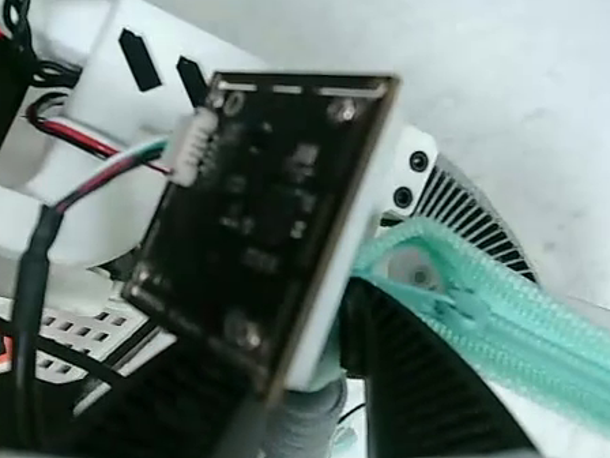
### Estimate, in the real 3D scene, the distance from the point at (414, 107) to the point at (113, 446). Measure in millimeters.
264

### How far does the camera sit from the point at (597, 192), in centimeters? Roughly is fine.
32

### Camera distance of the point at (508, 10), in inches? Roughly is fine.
13

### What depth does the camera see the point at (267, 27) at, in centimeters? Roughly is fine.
32

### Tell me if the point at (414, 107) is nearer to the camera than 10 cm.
no

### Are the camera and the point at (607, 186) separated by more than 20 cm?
yes

